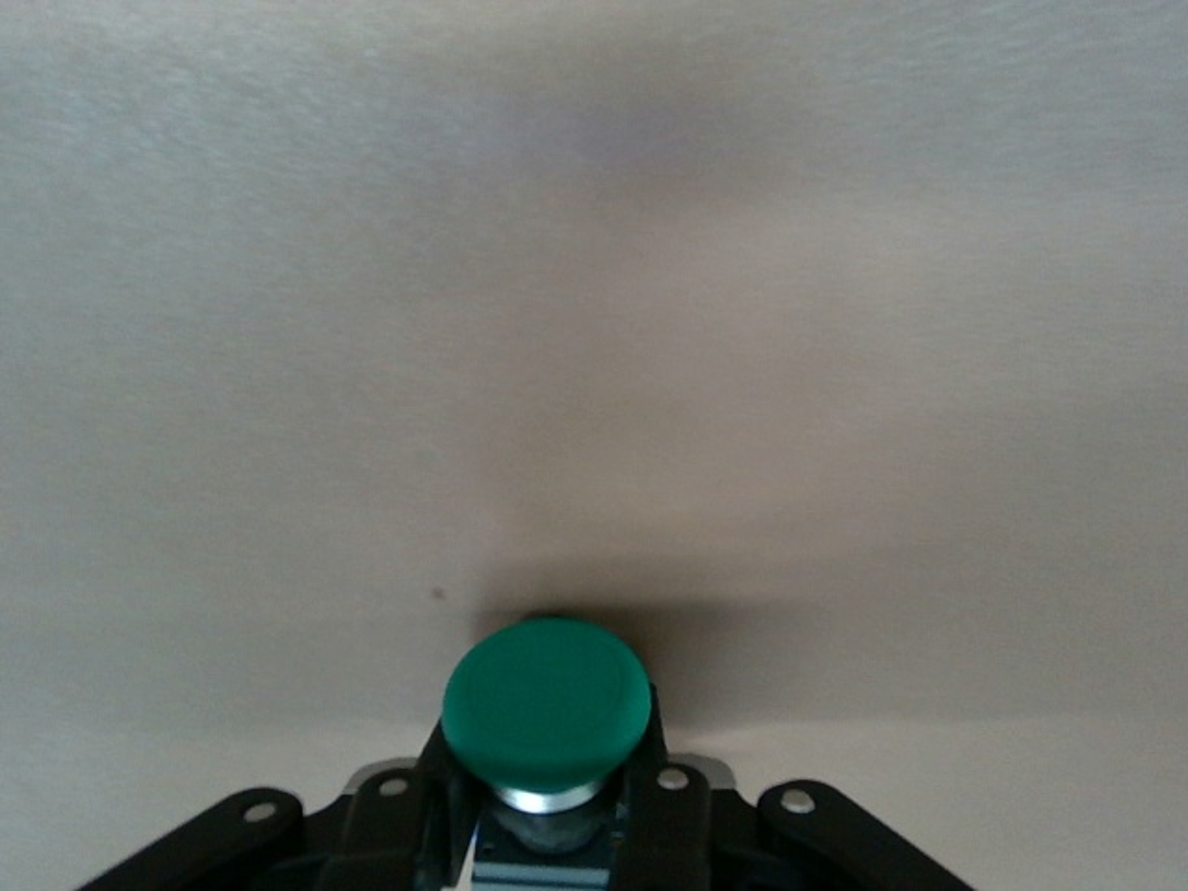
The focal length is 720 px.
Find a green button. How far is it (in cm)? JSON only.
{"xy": [548, 706], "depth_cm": 12.9}
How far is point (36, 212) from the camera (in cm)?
11.6
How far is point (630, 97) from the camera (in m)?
0.100
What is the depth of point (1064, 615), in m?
0.134
